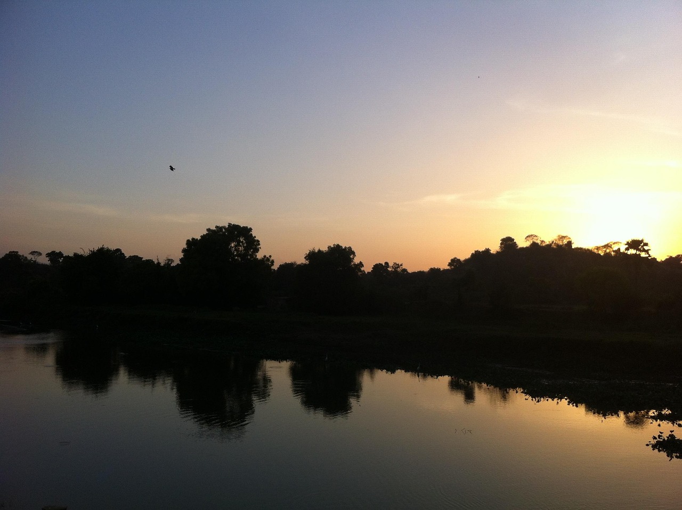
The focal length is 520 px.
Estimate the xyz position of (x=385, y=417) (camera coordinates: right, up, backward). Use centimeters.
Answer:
(198, -723, -2312)

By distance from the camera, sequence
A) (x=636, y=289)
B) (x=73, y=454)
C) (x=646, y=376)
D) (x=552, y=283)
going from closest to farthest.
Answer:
1. (x=73, y=454)
2. (x=646, y=376)
3. (x=636, y=289)
4. (x=552, y=283)

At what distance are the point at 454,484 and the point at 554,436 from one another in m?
7.16

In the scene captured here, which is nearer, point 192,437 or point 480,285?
point 192,437

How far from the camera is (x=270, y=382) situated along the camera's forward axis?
30.5 meters

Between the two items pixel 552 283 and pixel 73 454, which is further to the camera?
pixel 552 283

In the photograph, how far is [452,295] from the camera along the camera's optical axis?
66062 millimetres

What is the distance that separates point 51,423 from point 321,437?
10774 mm

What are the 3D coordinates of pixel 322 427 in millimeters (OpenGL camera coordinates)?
(-760, -7104, -21531)

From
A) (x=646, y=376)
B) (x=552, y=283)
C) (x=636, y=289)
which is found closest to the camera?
(x=646, y=376)

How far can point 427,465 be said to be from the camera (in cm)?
1719

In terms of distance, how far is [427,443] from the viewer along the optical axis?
19547 millimetres

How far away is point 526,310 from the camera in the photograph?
5216cm

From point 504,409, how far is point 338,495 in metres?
12.8

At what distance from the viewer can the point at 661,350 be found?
33.1m

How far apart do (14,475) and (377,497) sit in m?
10.4

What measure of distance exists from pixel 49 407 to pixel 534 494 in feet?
66.7

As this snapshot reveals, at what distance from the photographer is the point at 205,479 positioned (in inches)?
601

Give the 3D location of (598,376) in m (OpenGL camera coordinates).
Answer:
(15.64, -7.36, -31.62)

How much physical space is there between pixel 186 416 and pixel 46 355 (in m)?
23.4

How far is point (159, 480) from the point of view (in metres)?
15.2

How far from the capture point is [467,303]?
187ft

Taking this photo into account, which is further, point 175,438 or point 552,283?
point 552,283
